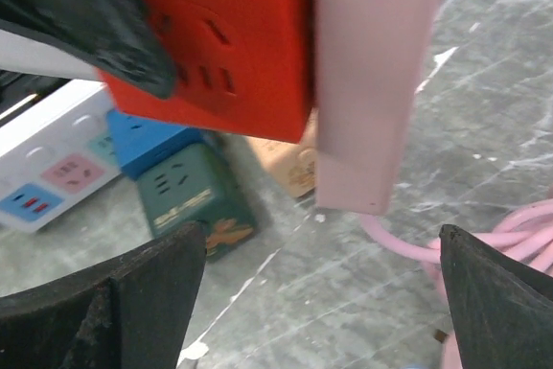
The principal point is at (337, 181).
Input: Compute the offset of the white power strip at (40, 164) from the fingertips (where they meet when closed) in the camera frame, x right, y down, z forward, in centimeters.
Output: (-22.0, -3.1, 16.5)
